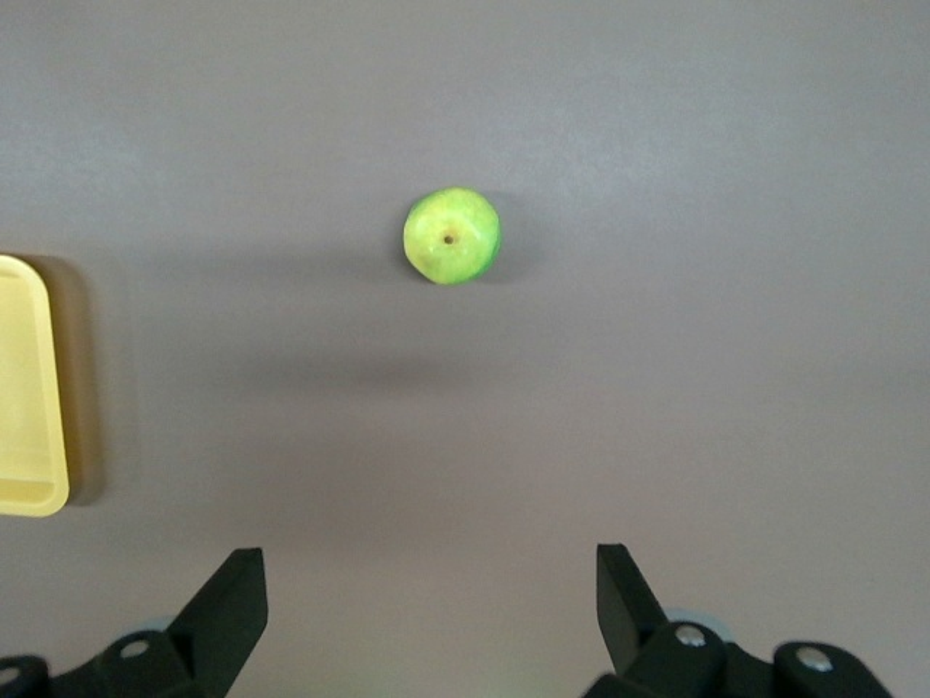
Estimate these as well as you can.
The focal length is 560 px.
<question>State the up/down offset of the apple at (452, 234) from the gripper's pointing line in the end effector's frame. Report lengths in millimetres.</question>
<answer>118 mm up relative to the gripper axis.</answer>
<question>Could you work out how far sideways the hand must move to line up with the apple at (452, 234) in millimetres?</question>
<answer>Around 1 mm to the right.</answer>
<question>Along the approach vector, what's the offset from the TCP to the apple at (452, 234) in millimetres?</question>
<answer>Around 299 mm forward.</answer>
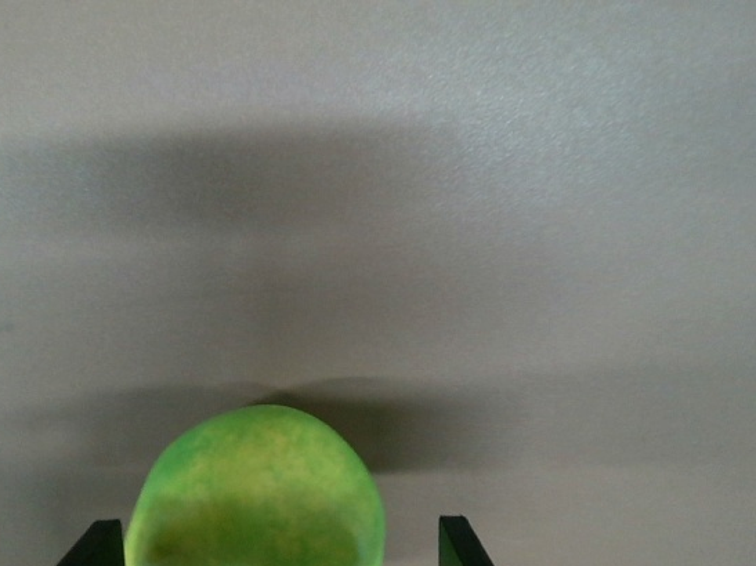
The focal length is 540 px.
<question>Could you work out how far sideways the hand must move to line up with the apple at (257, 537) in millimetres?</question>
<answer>Around 5 mm to the left.</answer>
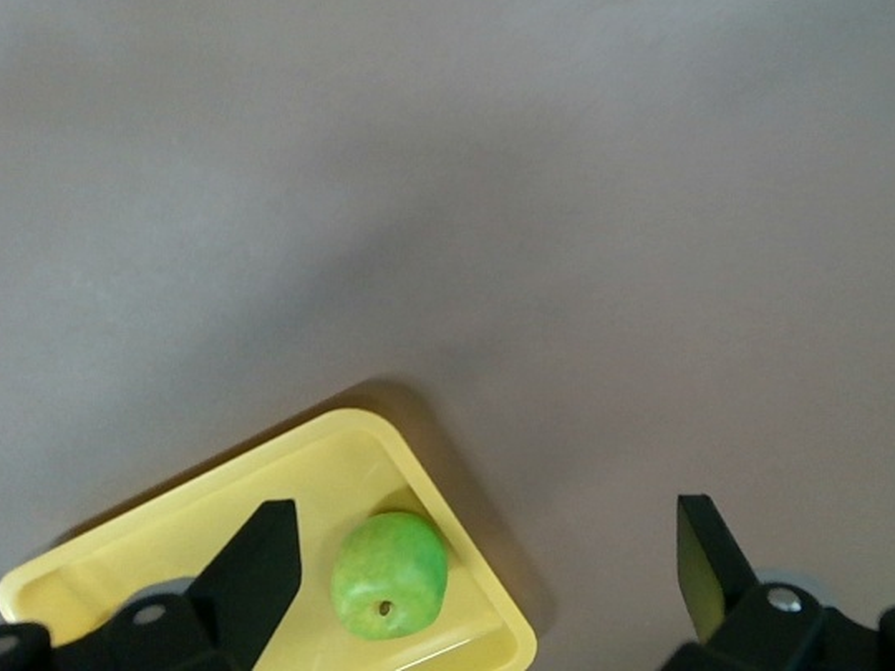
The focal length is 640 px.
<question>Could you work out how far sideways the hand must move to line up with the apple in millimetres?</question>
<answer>Around 78 mm to the left.</answer>
